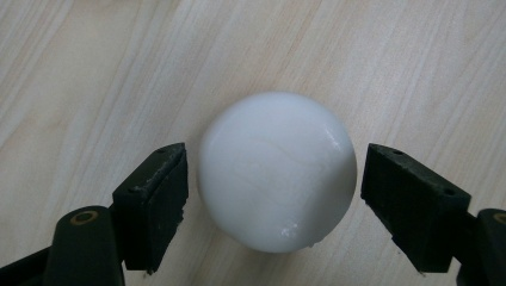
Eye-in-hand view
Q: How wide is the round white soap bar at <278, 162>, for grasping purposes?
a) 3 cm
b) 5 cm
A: b
